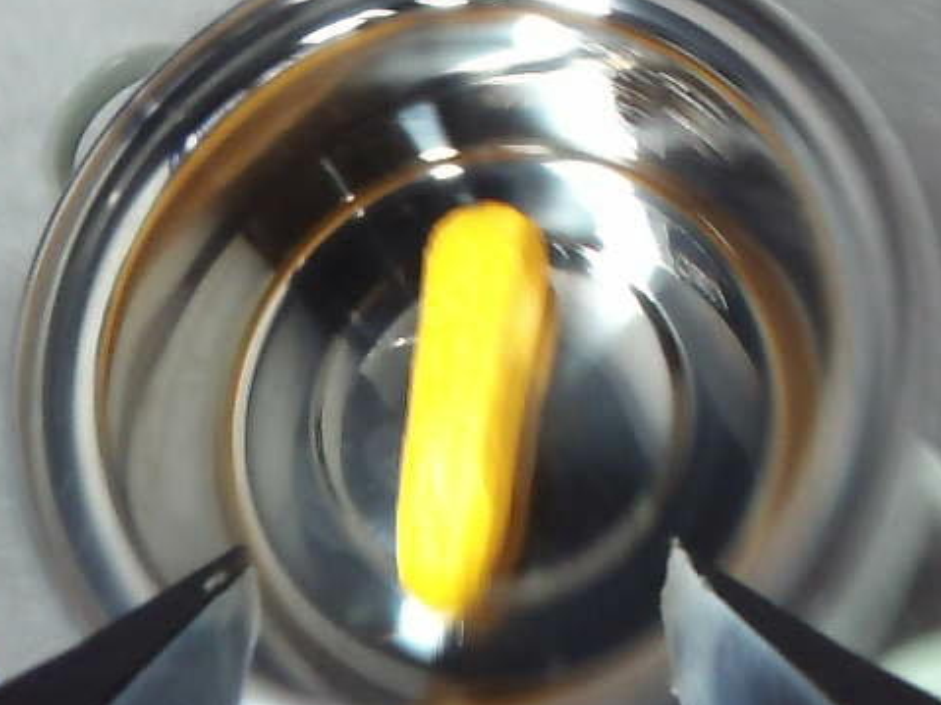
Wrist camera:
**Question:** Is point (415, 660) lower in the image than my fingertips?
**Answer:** Yes

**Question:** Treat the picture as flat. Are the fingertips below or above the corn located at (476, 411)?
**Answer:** Below

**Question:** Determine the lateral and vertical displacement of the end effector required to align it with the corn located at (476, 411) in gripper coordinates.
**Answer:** Right: 5 mm; down: 27 mm

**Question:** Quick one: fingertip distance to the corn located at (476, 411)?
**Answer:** Approx. 132 mm

